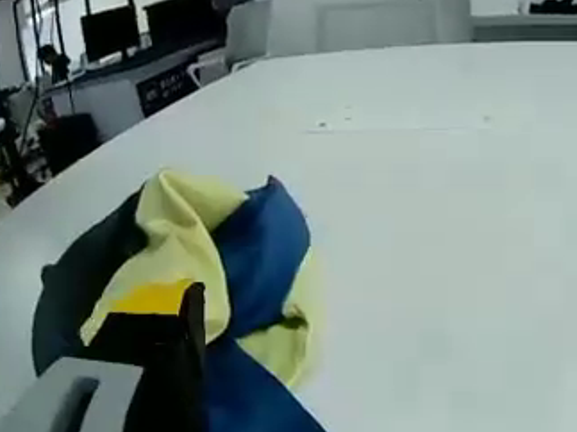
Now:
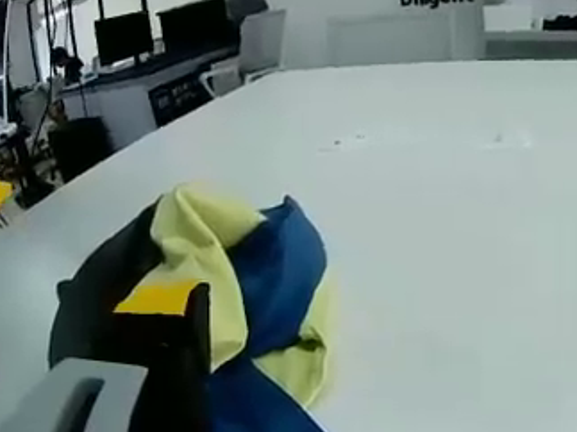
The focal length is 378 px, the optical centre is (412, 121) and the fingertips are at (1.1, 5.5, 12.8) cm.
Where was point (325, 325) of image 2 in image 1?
[308, 302]
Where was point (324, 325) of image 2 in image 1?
[307, 303]
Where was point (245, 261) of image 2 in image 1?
[228, 240]
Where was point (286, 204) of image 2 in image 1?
[270, 184]
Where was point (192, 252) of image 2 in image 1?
[173, 232]
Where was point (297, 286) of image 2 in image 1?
[280, 264]
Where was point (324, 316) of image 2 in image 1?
[307, 294]
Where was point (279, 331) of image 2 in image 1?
[262, 309]
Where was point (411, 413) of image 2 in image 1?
[398, 391]
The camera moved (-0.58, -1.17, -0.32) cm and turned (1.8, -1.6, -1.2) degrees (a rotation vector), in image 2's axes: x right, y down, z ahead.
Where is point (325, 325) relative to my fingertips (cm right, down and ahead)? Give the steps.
Same point in image 1: (308, 302)
Lens distortion: too large to triangulate
Estimated depth ≈ 22.1 cm
Right of the camera ≈ -5.8 cm
Down from the camera ≈ 13.6 cm
From the fingertips = (right, down, depth) - fingertips = (-5.8, 13.6, 22.1) - (1.1, 5.5, 12.8) = (-6.9, 8.1, 9.3) cm
Between the fingers? no
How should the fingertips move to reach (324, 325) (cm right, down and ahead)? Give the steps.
Same point in image 1: (307, 303)
Lens distortion: large, but it has little effect on this depth
Without the rotation = (307, 303) rotated by (-1.8, 1.6, 1.2) degrees = (313, 314)
Shift in x = 313 - 324 = -11 px
Pixels from centre = 313 - 412 = -99 px
Depth = (focal length * move right - pixels from centre * move ahead) / shift = (378 * (-0.58) - (-99) * (-0.32)) / (-11) = (-219.24 - 31.68) / (-11) = -250.92 / (-11) = 22.8 cm
Right of the camera ≈ -6.1 cm
Down from the camera ≈ 14.1 cm
From the fingertips = (right, down, depth) - fingertips = (-6.1, 14.1, 22.8) - (1.1, 5.5, 12.8) = (-7.2, 8.6, 10.0) cm
Between the fingers? no
